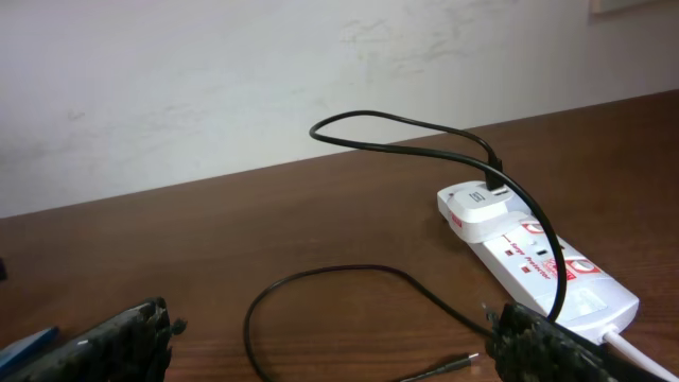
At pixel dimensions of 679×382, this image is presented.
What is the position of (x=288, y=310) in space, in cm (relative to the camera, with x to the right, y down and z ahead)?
(-4.7, 11.5, 33.0)

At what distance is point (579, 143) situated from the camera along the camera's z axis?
46.1cm

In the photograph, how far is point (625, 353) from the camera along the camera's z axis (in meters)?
0.218

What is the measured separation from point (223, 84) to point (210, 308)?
38.0cm

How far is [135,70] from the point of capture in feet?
1.898

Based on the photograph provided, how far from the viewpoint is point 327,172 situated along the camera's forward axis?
569 millimetres

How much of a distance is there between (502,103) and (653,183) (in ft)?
0.835

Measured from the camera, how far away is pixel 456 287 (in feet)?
1.004

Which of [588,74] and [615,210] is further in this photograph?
[588,74]

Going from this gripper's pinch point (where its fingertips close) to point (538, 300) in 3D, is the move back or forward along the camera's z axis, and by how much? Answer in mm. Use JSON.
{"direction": "forward", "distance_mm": 153}

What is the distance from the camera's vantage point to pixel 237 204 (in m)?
0.547

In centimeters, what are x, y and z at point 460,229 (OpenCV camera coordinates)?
(11.4, 3.6, 31.7)

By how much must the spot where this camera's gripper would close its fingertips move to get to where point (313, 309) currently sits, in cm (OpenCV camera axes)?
(-2.2, 7.7, 22.9)

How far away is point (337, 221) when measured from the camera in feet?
1.447

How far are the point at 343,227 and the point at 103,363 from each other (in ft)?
1.187

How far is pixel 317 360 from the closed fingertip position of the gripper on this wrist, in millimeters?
209

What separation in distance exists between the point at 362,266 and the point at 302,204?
17.0 centimetres

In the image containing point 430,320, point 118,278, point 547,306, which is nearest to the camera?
point 547,306

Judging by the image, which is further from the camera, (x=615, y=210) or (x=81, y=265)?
(x=81, y=265)

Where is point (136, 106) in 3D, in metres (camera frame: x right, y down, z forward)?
(-0.357, -0.150, 0.610)

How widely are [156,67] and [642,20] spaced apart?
750mm

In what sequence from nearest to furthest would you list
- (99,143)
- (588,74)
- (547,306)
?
(547,306) → (588,74) → (99,143)

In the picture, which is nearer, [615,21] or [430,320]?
[430,320]

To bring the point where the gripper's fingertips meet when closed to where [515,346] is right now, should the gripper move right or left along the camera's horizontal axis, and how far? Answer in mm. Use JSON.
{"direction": "right", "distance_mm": 45}

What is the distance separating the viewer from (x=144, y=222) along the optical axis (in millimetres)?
574

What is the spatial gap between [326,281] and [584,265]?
22.3 cm

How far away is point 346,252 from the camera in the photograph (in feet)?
1.262
